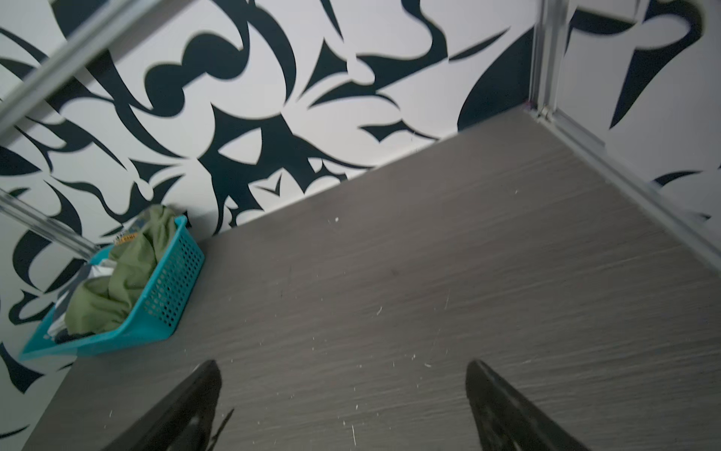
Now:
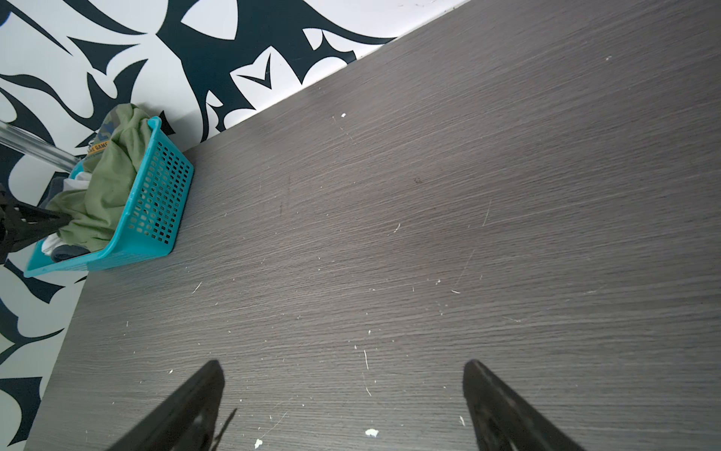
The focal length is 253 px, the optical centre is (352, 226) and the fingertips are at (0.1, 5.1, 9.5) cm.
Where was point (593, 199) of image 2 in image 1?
[519, 288]
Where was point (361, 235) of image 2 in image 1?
[349, 317]
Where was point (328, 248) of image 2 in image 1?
[321, 329]
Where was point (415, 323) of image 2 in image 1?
[395, 396]
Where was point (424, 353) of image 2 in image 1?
[404, 424]
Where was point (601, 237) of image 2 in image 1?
[528, 317]
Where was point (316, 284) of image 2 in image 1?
[310, 363]
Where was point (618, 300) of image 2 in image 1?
[547, 367]
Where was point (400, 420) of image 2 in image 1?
out of view
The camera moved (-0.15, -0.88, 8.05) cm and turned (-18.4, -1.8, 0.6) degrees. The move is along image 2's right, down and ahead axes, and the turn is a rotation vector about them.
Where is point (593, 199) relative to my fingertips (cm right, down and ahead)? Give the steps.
Same point in image 1: (519, 288)
Lens distortion: small
Corrected for the turn = (519, 288) rotated by (18.4, 1.8, -0.6) degrees = (527, 204)
Disparity in x = 527 - 593 = -66 px
Pixels from centre = 527 - 352 = 175 px
Depth = (focal length · move right - pixels from centre · move ahead) / disparity = (253 · (-0.15) - 175 · 8.05) / (-66) = (-37.95 - 1408.75) / (-66) = -1446.7 / (-66) = 21.9 cm
Right of the camera ≈ 21.1 cm
Down from the camera ≈ -2.2 cm
Offset = (right, down, depth) - fingertips = (21.1, -2.2, 21.9) - (0.1, 5.1, 9.5) = (21.0, -7.3, 12.4) cm
If I closed now, would that point be between the fingertips? no
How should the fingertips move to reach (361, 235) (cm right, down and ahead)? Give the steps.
Same point in image 1: (349, 317)
Lens distortion: small
Corrected for the turn = (349, 317) rotated by (18.4, 1.8, -0.6) degrees = (357, 232)
Disparity in x = 357 - 361 = -4 px, too small to triangulate
Estimated depth ≈ 31.4 cm
Right of the camera = (x - centre x) · depth / focal length = (361 - 352) · 31.4 / 253 = 1.1 cm
Down from the camera = (y - centre y) · depth / focal length = (235 - 226) · 31.4 / 253 = 1.1 cm
Offset = (right, down, depth) - fingertips = (1.1, 1.1, 31.4) - (0.1, 5.1, 9.5) = (1.0, -4.0, 21.9) cm
If I closed now, would that point be between the fingertips? no
